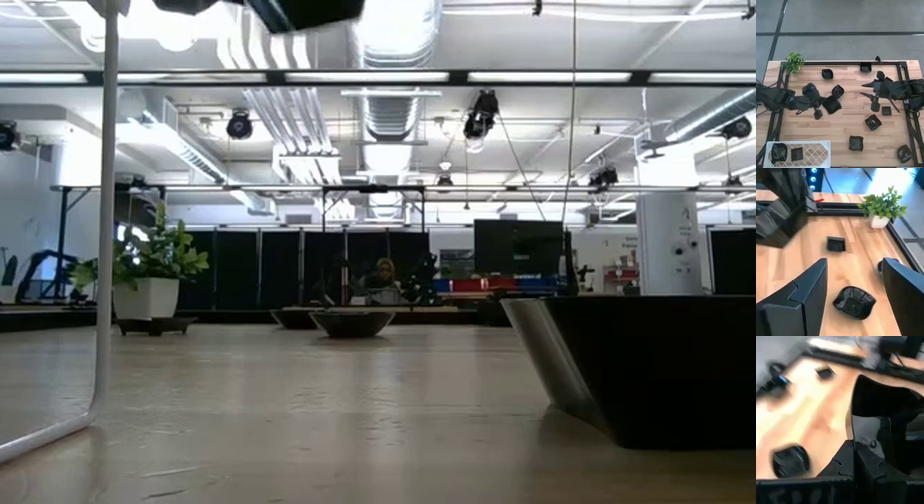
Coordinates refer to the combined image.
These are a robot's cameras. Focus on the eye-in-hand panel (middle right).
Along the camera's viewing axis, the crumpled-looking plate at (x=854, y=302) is 44.4 cm out.
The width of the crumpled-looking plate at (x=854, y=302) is 8.9 cm.
